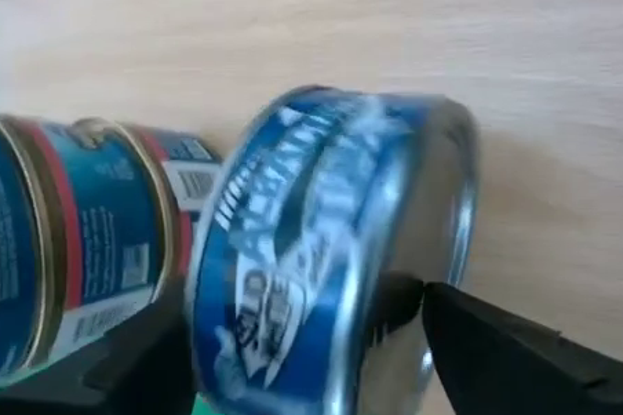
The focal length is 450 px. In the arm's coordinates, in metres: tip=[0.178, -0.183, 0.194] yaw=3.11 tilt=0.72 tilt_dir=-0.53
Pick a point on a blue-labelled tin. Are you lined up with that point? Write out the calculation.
Blue-labelled tin: at (338, 248)
Where the gripper would land if it went straight down: (318, 299)
Offset right in the picture ~ 0.023 m
Offset up in the picture ~ 0.016 m
Picture right, in the arm's axes = (cos(yaw), sin(yaw)) = (cos(3.11), sin(3.11)) = (-1.000, 0.032)
Picture up, in the arm's axes = (-sin(yaw), cos(yaw)) = (-0.032, -1.000)
Move = offset right * picture right + offset up * picture up = 0.023 * (-1.000, 0.032) + 0.016 * (-0.032, -1.000) = (-0.024, -0.015) m
New position = tip + move = (0.178, -0.183) + (-0.024, -0.015) = (0.154, -0.198) m
Distance to move = sqrt((-0.024)**2 + (-0.015)**2) = 0.028 m
Lined up (within 0.02 m)? 0.028 >= 0.02, so no
